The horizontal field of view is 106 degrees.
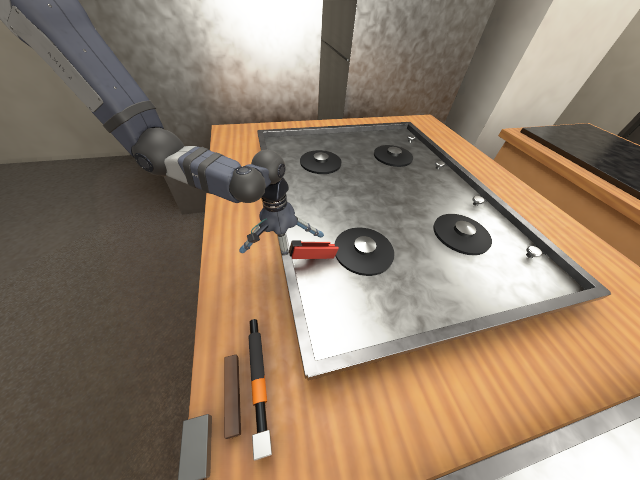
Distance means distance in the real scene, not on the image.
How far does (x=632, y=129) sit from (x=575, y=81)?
35.87 inches

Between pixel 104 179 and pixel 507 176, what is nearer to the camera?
pixel 507 176

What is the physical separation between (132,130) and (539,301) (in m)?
1.094

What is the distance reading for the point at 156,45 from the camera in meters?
1.383

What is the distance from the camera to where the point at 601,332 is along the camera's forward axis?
720mm

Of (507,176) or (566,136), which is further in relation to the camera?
(566,136)

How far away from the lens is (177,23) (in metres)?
1.341

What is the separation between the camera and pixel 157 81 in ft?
4.923

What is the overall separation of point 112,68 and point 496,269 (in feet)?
3.513

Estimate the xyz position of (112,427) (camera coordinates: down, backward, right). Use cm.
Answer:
(92.8, -120.4, -102.7)

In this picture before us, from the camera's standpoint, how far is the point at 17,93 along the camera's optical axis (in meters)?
2.246

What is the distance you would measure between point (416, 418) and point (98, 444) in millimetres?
1522

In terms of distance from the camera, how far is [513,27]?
2.096m

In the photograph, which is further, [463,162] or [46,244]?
[46,244]

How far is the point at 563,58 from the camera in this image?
2.168 m

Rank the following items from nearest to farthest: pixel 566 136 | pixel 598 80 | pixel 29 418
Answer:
pixel 29 418, pixel 566 136, pixel 598 80

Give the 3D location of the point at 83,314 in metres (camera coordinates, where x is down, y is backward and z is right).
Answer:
(0.482, -1.572, -1.529)

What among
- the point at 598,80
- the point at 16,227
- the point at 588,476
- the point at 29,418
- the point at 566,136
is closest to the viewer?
the point at 588,476

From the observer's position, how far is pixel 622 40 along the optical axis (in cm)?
293.3

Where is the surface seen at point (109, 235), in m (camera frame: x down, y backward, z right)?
(-0.038, -2.027, -1.754)

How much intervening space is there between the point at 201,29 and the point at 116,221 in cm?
169.8

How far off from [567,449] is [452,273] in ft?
1.415

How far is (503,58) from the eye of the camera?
2214mm
